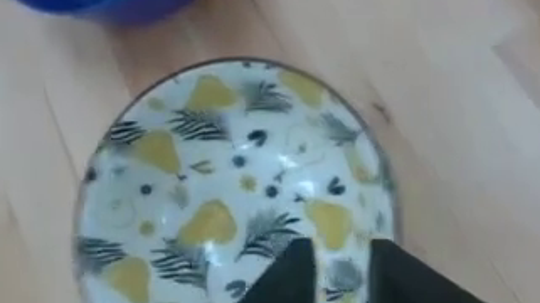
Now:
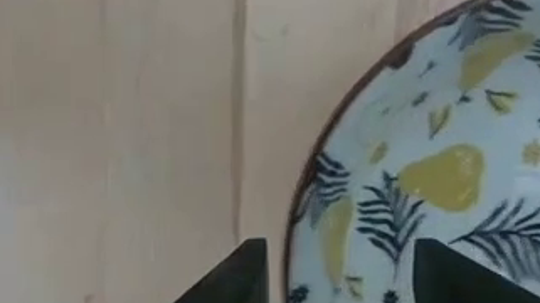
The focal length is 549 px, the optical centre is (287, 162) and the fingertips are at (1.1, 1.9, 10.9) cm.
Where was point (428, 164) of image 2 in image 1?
[193, 222]
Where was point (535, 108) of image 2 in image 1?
[225, 160]
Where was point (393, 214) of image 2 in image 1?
[188, 260]
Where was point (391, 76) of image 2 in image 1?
[95, 187]
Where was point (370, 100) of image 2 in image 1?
[94, 204]
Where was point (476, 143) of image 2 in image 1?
[213, 197]
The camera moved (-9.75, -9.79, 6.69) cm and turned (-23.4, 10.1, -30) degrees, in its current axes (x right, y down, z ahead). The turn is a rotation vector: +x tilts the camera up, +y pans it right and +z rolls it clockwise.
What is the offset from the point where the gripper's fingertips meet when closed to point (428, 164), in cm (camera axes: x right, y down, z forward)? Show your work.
In image 1: (193, 222)
Lens distortion: small
Without the rotation = (193, 222) rotated by (23.4, -10.1, 30) degrees = (126, -91)
Parallax in x = 126 - 428 = -302 px
Pixels from centre = 126 - 287 = -161 px
Depth = (focal length * move right - pixels from centre * move ahead) / parallax = (549 * (-9.75) - (-161) * 6.69) / (-302) = (-5352.75 - (-1077.09)) / (-302) = -4275.66 / (-302) = 14.2 cm
Right of the camera = (x - centre x) * depth / focal length = (428 - 287) * 14.2 / 549 = 3.6 cm
Down from the camera = (y - centre y) * depth / focal length = (164 - 162) * 14.2 / 549 = 0.1 cm
From the fingertips = (right, down, depth) - fingertips = (3.6, 0.1, 14.2) - (1.1, 1.9, 10.9) = (2.5, -1.8, 3.3) cm
Would closing now pinch that exact spot? no
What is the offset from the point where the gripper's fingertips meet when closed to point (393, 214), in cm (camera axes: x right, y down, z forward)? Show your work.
In image 1: (188, 260)
Lens distortion: small
Without the rotation = (188, 260) rotated by (23.4, -10.1, 30) degrees = (104, -55)
Parallax in x = 104 - 393 = -289 px
Pixels from centre = 104 - 287 = -183 px
Depth = (focal length * move right - pixels from centre * move ahead) / parallax = (549 * (-9.75) - (-183) * 6.69) / (-289) = (-5352.75 - (-1224.27)) / (-289) = -4128.48 / (-289) = 14.3 cm
Right of the camera = (x - centre x) * depth / focal length = (393 - 287) * 14.3 / 549 = 2.8 cm
Down from the camera = (y - centre y) * depth / focal length = (214 - 162) * 14.3 / 549 = 1.4 cm
From the fingertips = (right, down, depth) - fingertips = (2.8, 1.4, 14.3) - (1.1, 1.9, 10.9) = (1.7, -0.5, 3.4) cm
Would closing now pinch that exact spot? no
